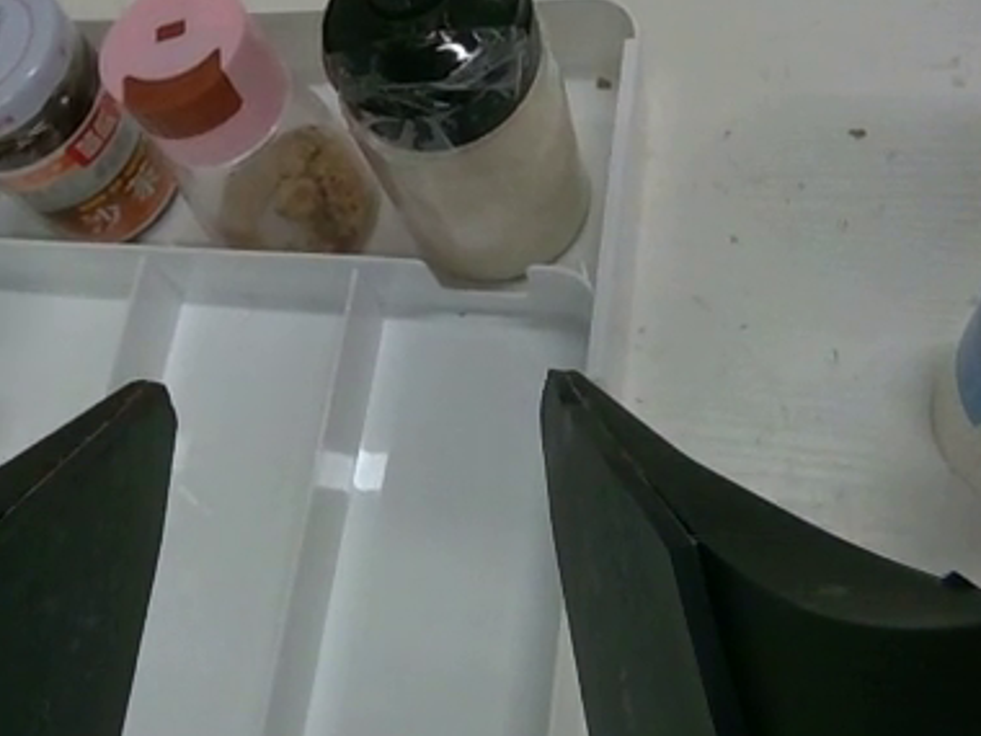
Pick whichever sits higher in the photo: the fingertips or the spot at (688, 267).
the spot at (688, 267)
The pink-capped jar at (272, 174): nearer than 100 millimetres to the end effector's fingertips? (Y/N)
N
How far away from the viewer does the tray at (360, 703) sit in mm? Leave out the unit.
303
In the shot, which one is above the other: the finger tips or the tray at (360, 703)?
the finger tips
